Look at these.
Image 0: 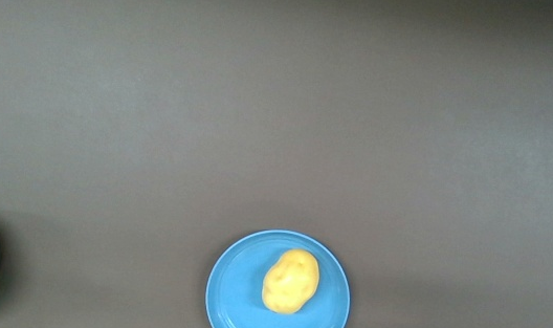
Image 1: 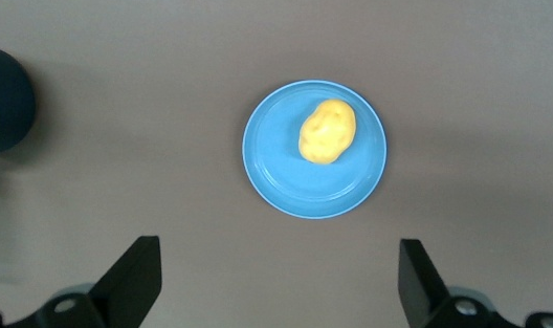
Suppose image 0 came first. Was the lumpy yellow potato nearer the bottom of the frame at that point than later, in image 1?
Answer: Yes
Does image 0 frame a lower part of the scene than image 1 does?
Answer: No
